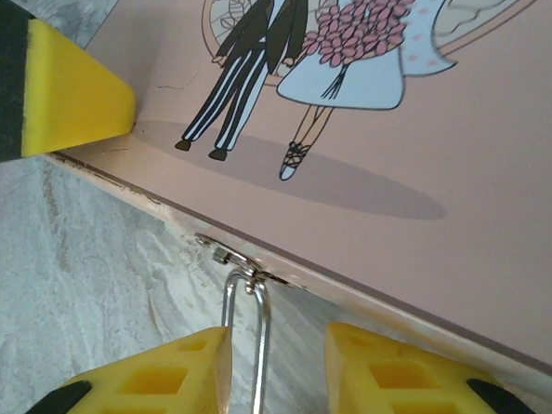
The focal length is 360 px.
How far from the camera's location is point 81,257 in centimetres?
23.8

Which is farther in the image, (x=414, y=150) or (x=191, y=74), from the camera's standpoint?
(x=191, y=74)

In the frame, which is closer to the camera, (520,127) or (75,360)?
(520,127)

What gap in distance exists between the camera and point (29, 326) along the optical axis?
0.762 feet

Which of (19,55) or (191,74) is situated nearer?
(19,55)

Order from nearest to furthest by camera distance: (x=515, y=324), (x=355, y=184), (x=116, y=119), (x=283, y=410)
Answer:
(x=515, y=324), (x=355, y=184), (x=116, y=119), (x=283, y=410)

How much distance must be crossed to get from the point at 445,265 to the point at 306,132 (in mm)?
45

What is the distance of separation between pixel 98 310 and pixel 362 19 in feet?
0.673

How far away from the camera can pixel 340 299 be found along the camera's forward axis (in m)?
0.081

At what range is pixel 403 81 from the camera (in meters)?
0.084

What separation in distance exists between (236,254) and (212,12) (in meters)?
0.088

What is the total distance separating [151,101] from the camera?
12.4cm

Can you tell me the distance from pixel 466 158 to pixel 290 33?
2.51 inches

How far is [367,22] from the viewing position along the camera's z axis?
3.75 inches

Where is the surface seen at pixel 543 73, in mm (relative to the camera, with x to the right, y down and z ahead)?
(52, -26, 71)

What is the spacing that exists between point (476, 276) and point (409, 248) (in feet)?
0.041

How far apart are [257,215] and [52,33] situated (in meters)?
0.069

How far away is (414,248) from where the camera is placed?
0.234 ft

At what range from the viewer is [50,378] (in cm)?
20.7

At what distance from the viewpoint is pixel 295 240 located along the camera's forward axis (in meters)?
0.083

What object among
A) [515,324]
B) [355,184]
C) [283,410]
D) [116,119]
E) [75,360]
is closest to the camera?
[515,324]

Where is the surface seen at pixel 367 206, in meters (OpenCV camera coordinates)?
(0.020, 0.000, 0.078)

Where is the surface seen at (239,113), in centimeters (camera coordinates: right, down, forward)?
(-1.1, -2.7, 10.4)
